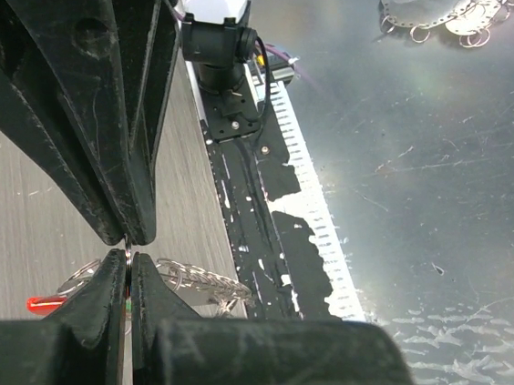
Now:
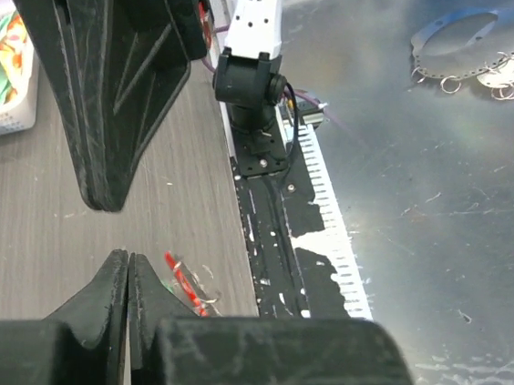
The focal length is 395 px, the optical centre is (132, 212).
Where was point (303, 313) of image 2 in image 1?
[283, 278]
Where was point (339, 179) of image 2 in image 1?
[312, 138]
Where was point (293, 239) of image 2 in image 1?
[270, 203]
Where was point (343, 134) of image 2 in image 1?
[314, 90]
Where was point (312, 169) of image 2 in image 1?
[285, 129]
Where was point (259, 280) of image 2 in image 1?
[237, 248]
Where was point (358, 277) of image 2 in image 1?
[335, 237]
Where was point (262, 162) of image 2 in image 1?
[234, 124]
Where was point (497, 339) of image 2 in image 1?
[467, 289]
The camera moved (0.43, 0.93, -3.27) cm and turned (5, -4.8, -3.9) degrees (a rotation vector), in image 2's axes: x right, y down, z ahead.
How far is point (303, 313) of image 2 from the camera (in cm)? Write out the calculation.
Match in image 1: (283, 278)
Lens distortion: small
Without the rotation = (283, 278) rotated by (-5, 4.8, 3.9) degrees = (319, 329)
Disparity in x = 319 - 303 = 16 px
Pixels from centre = 319 - 132 = 187 px
Depth = (focal length * move right - pixels from centre * move ahead) / disparity = (395 * 0.43 - 187 * (-3.27)) / 16 = (169.85 - (-611.49)) / 16 = 781.34 / 16 = 48.8 cm
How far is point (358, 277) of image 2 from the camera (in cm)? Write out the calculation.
Match in image 1: (335, 237)
Lens distortion: small
Without the rotation = (335, 237) rotated by (-5, 4.8, 3.9) degrees = (378, 290)
Disparity in x = 378 - 358 = 20 px
Pixels from centre = 378 - 132 = 246 px
Depth = (focal length * move right - pixels from centre * move ahead) / disparity = (395 * 0.43 - 246 * (-3.27)) / 20 = (169.85 - (-804.42)) / 20 = 974.27 / 20 = 48.7 cm
